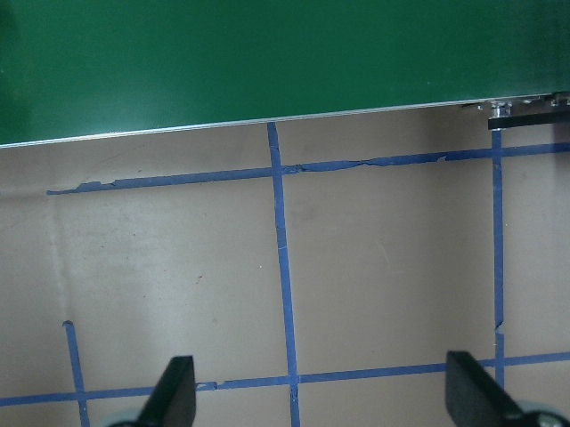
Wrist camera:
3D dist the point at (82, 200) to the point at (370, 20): 34.1 cm
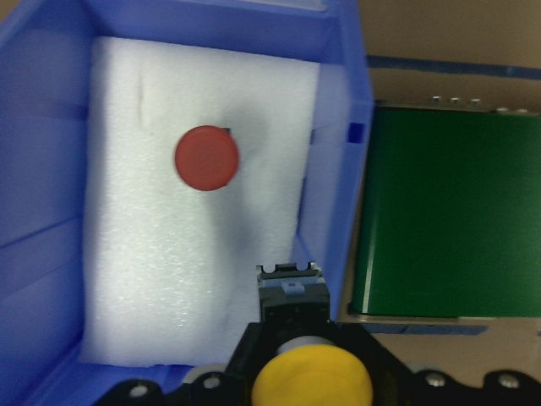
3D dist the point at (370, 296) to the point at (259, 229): 10.0 cm
